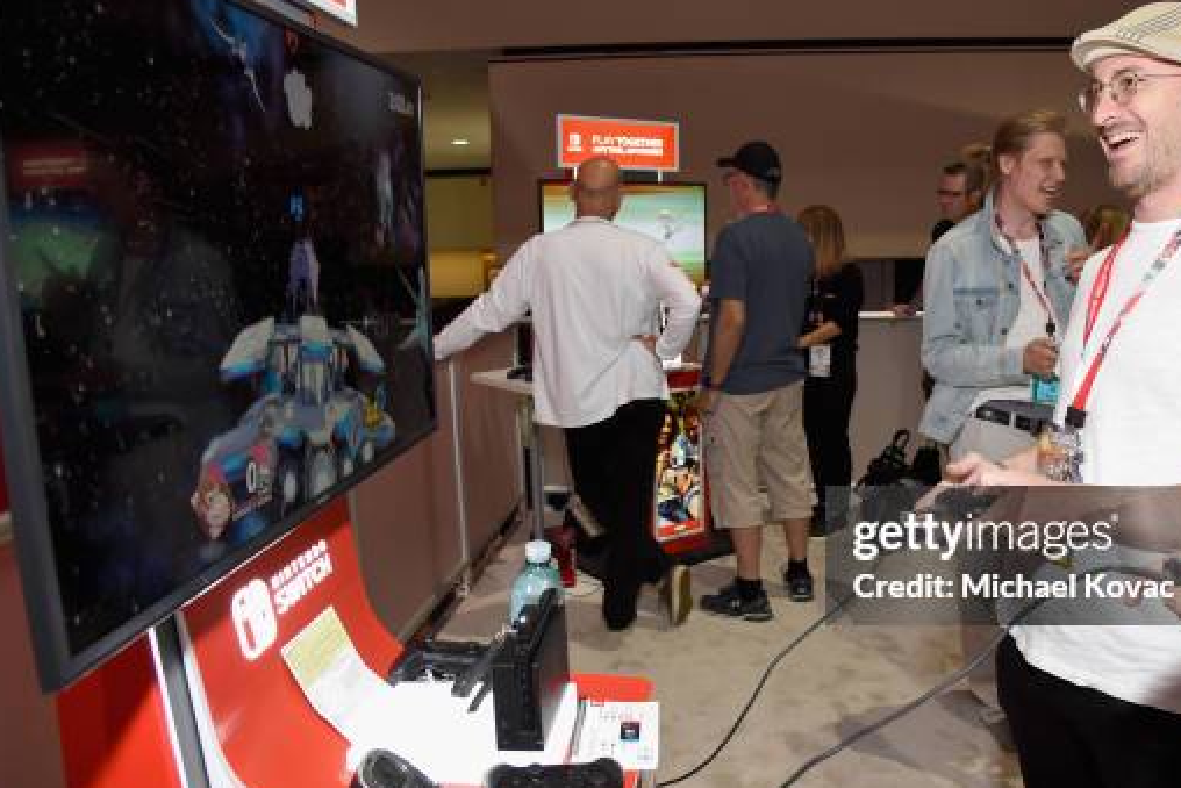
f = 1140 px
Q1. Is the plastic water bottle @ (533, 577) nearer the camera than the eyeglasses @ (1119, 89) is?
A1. no

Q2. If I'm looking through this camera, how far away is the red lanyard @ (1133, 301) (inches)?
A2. approx. 57.2in

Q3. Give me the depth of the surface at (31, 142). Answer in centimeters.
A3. approx. 89.5cm

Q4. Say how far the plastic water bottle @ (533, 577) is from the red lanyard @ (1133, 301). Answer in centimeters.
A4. approx. 106.8cm

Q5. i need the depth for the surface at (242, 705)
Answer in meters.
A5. approx. 1.254m

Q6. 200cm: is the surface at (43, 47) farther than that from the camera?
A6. no

